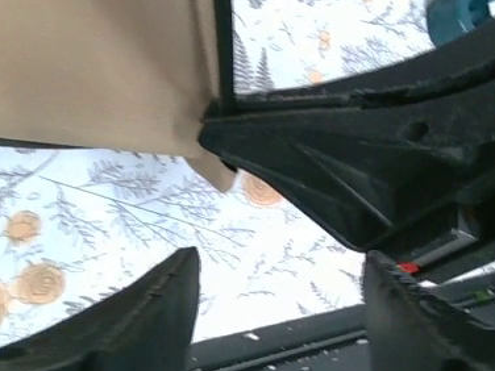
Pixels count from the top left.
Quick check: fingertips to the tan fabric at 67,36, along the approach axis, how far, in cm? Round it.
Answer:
5 centimetres
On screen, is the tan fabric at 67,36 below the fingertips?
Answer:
No
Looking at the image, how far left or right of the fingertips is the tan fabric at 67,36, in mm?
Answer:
Left 64 millimetres
